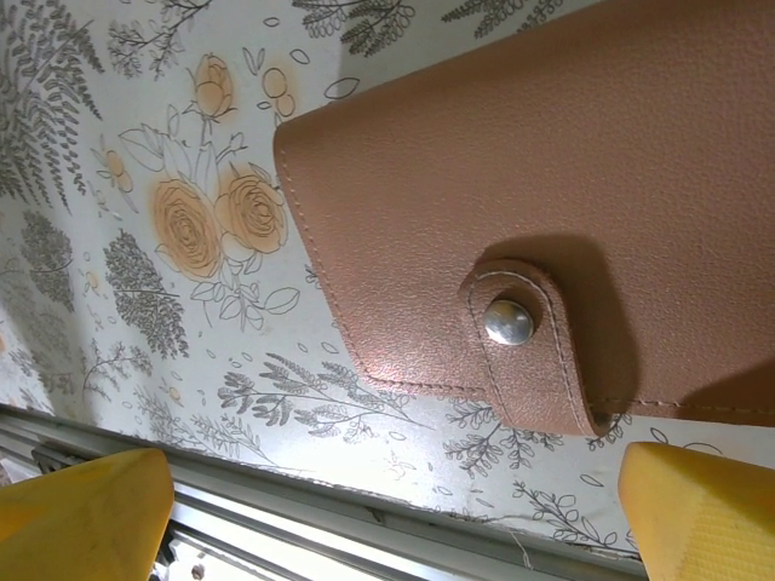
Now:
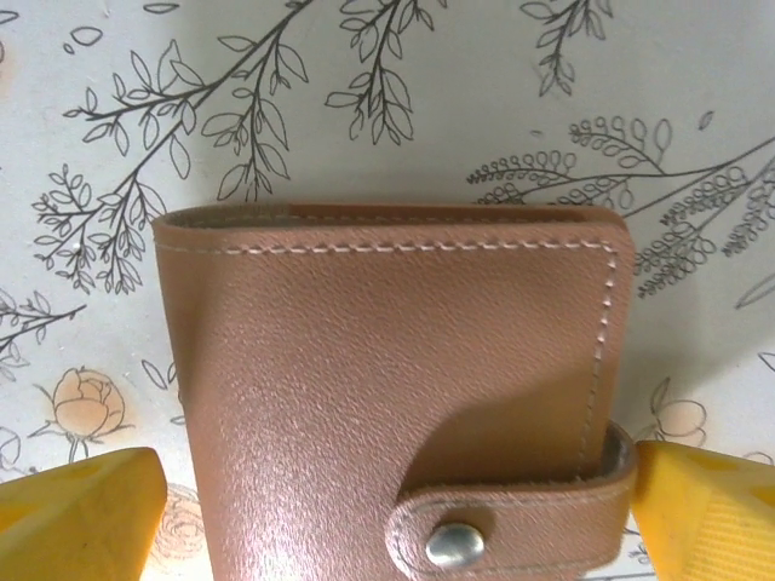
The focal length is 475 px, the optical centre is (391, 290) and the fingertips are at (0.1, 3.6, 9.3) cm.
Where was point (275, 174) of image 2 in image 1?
out of view
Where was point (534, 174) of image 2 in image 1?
out of view
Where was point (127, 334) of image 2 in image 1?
[237, 24]
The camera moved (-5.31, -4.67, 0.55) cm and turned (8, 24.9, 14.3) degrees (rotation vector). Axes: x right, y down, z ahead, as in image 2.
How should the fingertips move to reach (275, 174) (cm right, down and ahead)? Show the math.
Same point in image 1: out of view, so can't triangulate
Depth by eye ≈ 8.5 cm
Right of the camera = (x - centre x) * depth / focal length = (275 - 391) * 8.5 / 475 = -2.1 cm
Down from the camera = (y - centre y) * depth / focal length = (174 - 290) * 8.5 / 475 = -2.1 cm
Offset = (right, down, depth) - fingertips = (-2.1, -2.1, 8.5) - (0.1, 3.6, 9.3) = (-2.2, -5.7, -0.8) cm
Would closing now pinch that exact spot? no
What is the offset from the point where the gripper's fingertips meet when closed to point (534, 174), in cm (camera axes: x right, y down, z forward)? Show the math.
Same point in image 1: out of view, so can't triangulate
Depth by eye ≈ 8.2 cm
Right of the camera = (x - centre x) * depth / focal length = (534 - 391) * 8.2 / 475 = 2.5 cm
Down from the camera = (y - centre y) * depth / focal length = (174 - 290) * 8.2 / 475 = -2.0 cm
Offset = (right, down, depth) - fingertips = (2.5, -2.0, 8.2) - (0.1, 3.6, 9.3) = (2.4, -5.6, -1.1) cm
Would closing now pinch that exact spot? no
